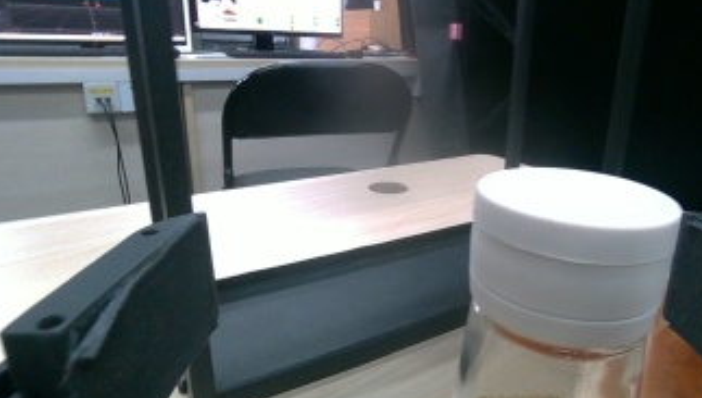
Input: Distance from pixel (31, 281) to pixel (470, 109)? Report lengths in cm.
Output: roughly 165.7 cm
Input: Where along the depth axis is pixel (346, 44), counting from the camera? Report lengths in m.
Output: roughly 2.381 m
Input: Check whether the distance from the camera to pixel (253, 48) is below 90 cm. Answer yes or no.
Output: no
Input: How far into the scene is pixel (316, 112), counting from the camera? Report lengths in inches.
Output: roughly 47.2 in
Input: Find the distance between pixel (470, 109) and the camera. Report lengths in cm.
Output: roughly 183.7 cm
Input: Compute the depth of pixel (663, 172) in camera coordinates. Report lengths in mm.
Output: roughly 1192 mm
